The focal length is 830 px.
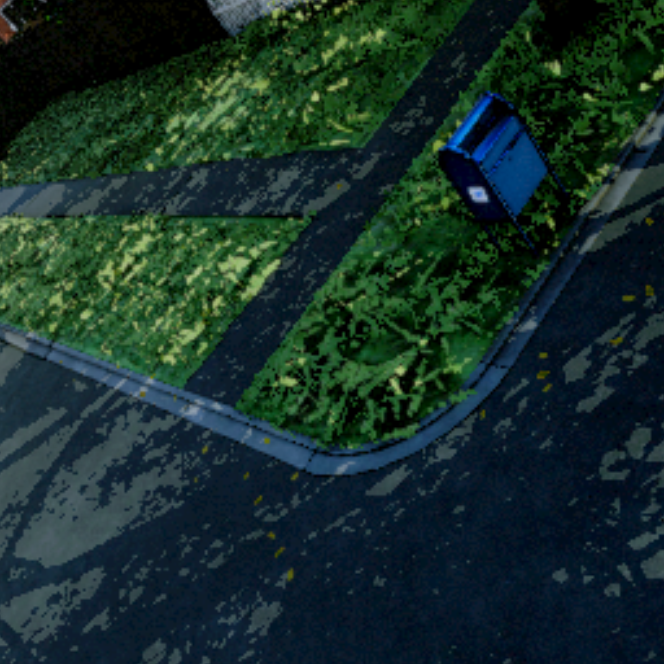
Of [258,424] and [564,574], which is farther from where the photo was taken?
[258,424]

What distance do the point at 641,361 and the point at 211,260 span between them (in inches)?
276

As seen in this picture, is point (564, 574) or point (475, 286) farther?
point (475, 286)

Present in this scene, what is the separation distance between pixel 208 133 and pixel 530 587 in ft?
38.9

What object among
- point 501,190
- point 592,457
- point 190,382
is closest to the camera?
point 592,457

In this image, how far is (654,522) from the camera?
5.21 metres

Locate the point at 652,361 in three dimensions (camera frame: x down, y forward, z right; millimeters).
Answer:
(222, 6050, 2234)

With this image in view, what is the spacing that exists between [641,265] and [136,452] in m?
5.82

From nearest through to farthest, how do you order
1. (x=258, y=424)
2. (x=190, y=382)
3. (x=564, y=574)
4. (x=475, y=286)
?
(x=564, y=574) < (x=475, y=286) < (x=258, y=424) < (x=190, y=382)

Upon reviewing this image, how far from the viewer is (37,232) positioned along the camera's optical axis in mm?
18622

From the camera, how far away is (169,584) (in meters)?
7.55

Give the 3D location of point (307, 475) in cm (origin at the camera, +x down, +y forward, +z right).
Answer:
(131, 744, -25)

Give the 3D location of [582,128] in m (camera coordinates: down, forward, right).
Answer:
(-1.98, 8.40, 2.41)

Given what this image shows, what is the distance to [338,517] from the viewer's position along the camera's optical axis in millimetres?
6846

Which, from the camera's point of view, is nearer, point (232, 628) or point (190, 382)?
point (232, 628)

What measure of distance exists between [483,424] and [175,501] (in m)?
3.49

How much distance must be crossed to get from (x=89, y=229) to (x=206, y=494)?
31.2 ft

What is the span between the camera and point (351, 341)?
27.6 feet

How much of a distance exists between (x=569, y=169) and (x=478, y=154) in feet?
4.93

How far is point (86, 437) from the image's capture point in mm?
10582

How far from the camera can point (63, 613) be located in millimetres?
8247

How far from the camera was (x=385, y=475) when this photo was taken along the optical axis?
685cm

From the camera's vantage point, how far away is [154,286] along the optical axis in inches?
483
